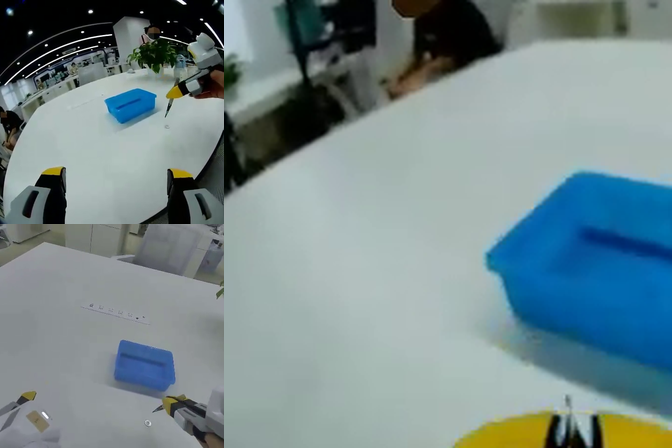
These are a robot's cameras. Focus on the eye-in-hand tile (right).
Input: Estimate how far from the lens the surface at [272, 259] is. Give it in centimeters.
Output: It's about 46.1 centimeters away.
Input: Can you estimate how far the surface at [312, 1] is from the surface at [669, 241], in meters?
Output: Close to 1.736 meters.
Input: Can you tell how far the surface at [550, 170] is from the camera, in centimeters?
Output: I'd estimate 44.7 centimeters.
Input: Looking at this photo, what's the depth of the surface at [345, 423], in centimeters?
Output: It's roughly 25.0 centimeters from the lens.
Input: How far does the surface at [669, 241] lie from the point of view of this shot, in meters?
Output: 0.278 meters.
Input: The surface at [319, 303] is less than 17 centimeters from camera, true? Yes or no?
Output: No.
